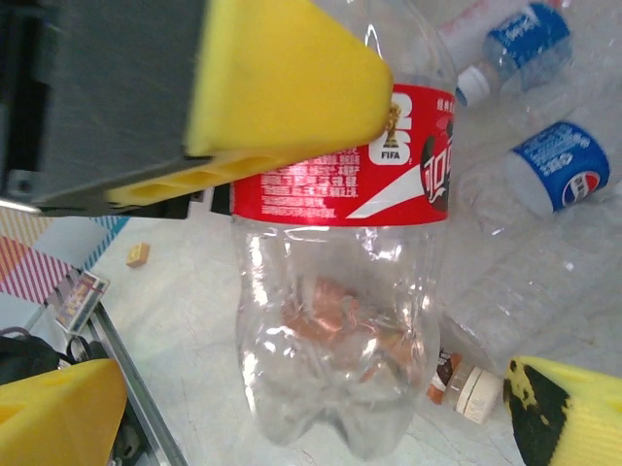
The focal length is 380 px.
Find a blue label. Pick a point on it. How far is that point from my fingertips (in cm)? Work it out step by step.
Where the fingertips would meet: at (312, 378), depth ≈ 9.3 cm
Blue label: at (567, 157), depth ≈ 25.2 cm
Ahead = object depth - fingertip depth = 25.2 - 9.3 = 15.9 cm
Right of the fingertips ≈ 17.2 cm
Down from the fingertips ≈ -8.6 cm
Straight-line distance = √(ahead² + right² + down²) = √(15.9² + 17.2² + (-8.6)²) = 25.0 cm
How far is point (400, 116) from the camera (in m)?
0.083
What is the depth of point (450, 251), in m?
0.322
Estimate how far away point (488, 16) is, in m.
0.358
